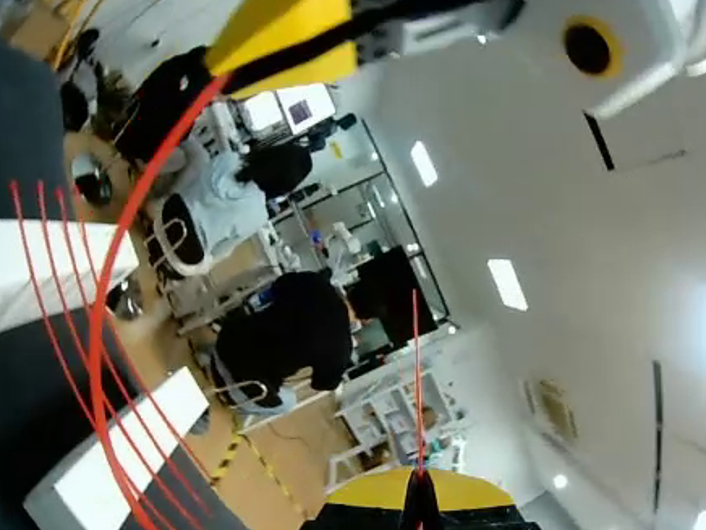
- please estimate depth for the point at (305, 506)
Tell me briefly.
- 2.09 m from the camera.
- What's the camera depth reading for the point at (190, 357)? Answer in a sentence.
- The point at (190, 357) sits about 1.89 m away.
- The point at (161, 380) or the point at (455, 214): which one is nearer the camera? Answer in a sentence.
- It's the point at (161, 380).
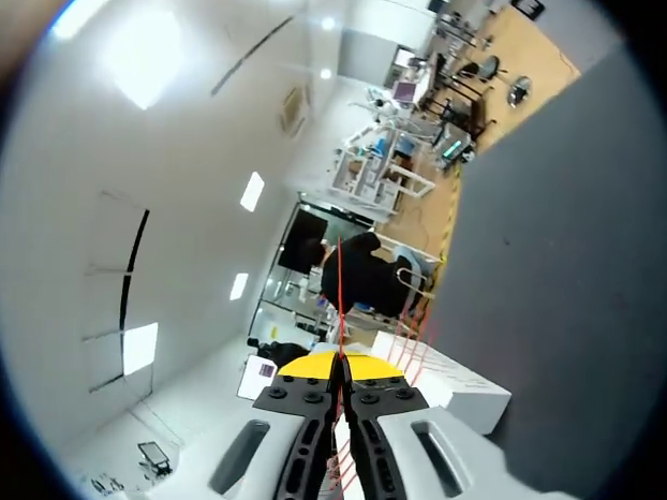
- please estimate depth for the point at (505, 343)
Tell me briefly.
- 0.22 m from the camera.
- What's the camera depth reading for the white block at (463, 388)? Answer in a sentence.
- The white block at (463, 388) sits about 0.18 m away.
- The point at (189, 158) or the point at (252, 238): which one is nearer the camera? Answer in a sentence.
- It's the point at (189, 158).
